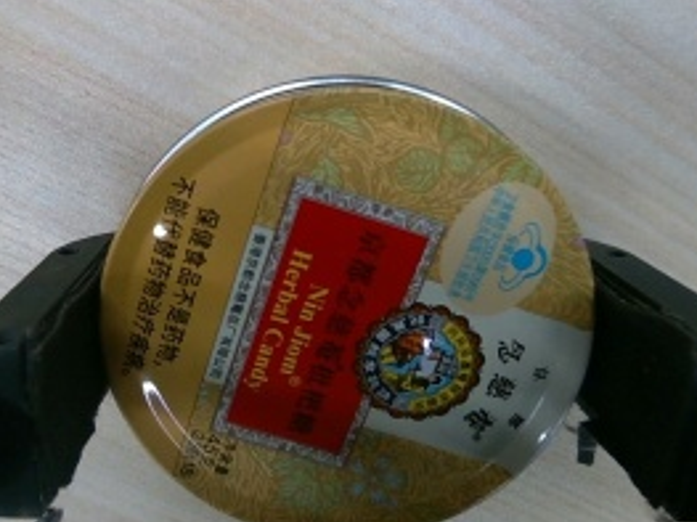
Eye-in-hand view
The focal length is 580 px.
the round tin at (348, 276) aperture needed	6.0 cm
the round tin at (348, 276) z distance from camera	6.9 cm
